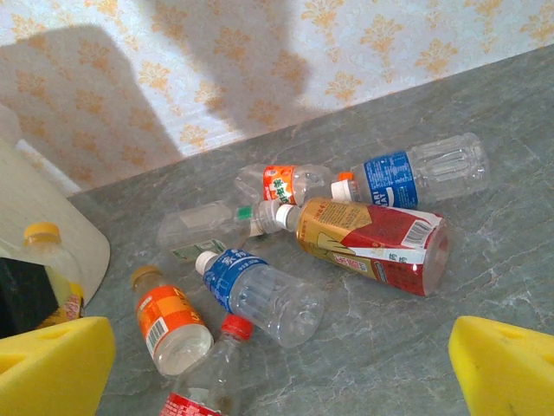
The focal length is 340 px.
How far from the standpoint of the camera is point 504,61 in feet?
1.641

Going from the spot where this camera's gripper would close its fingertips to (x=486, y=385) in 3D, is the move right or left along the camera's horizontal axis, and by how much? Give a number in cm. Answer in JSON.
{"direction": "right", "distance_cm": 4.8}

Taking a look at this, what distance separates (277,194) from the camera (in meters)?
0.429

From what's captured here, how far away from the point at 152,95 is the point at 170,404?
0.482 m

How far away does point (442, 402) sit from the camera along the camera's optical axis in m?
0.260

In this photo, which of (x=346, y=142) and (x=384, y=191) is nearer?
(x=384, y=191)

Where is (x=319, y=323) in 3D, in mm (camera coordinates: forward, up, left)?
(340, -119, -40)

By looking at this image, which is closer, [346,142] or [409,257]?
[409,257]

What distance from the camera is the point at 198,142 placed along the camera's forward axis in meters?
0.645

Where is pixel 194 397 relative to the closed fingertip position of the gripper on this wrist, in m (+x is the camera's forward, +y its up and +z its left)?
(0.185, -0.124, 0.072)

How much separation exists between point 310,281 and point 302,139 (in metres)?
0.267

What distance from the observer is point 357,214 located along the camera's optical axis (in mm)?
330

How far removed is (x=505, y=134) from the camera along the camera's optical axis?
40.9 centimetres

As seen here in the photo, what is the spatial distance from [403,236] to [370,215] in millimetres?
41

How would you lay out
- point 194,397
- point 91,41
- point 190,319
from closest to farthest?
point 194,397
point 190,319
point 91,41

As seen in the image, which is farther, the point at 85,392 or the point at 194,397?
the point at 194,397

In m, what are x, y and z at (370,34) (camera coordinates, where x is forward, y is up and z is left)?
(0.490, 0.249, -0.132)

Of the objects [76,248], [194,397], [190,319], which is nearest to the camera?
[194,397]

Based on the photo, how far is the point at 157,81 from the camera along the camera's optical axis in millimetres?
560

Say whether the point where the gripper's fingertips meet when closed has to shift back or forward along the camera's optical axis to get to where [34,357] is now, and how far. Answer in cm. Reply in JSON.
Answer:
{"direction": "back", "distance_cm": 2.6}

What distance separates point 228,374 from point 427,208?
27.3 centimetres

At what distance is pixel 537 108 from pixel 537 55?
0.125 m

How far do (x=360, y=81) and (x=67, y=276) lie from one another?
479mm

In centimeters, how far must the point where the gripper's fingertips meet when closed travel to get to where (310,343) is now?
25.9

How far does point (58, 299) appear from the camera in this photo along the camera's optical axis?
260 mm

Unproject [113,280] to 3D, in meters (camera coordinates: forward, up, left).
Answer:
(0.502, -0.112, 0.249)

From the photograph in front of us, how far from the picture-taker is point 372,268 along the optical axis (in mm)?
315
